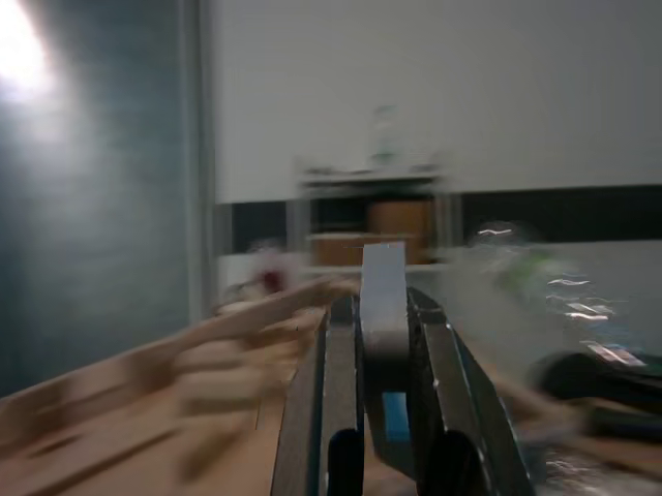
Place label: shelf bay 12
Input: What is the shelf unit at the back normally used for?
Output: It is normally used for storing or holding things.
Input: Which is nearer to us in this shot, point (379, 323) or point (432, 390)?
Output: point (432, 390)
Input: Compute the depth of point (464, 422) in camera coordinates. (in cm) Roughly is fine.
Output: 6cm
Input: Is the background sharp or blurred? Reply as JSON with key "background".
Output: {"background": "blurred"}
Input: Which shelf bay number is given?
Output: The label gives shelf bay 12.
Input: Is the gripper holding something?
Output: Yes, a pale grey block-like object.
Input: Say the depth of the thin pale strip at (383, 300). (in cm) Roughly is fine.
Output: 10cm
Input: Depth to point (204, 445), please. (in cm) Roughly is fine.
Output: 26cm
